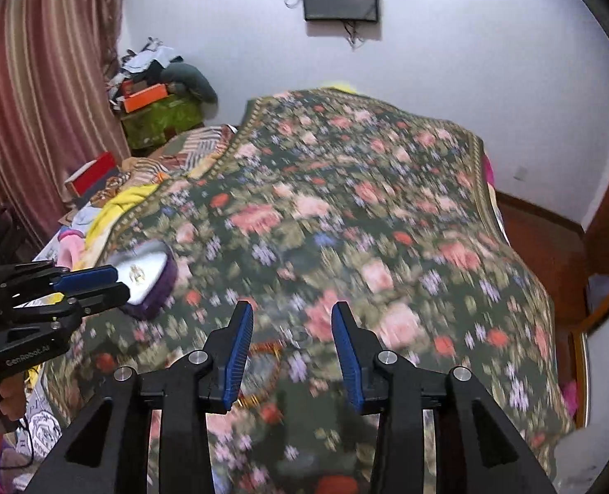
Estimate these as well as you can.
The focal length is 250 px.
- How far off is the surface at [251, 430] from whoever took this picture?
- 6.5 inches
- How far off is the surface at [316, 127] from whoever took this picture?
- 26.3 inches
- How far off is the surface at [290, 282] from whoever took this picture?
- 10.6 inches
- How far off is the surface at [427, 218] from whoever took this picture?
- 17.0 inches
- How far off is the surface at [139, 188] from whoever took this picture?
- 19.9 inches
